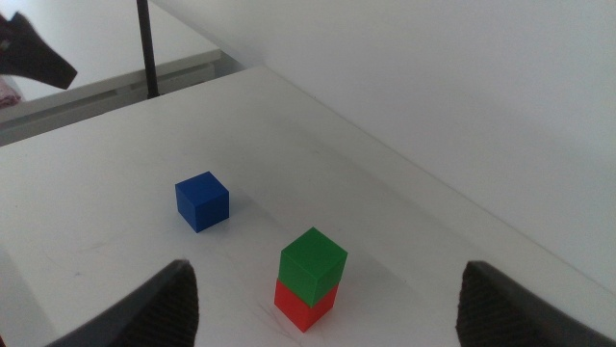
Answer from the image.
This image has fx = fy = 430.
(1) which one is more distant pixel (x=317, y=321) or the dark post at (x=145, y=48)
Solution: the dark post at (x=145, y=48)
(2) I'd like the distance from the camera to pixel (x=75, y=253). Report lengths in inches.
Solution: 21.2 inches
(3) Checking: how far is pixel (x=78, y=265) from my camera right now, in inches?
Solution: 20.8 inches
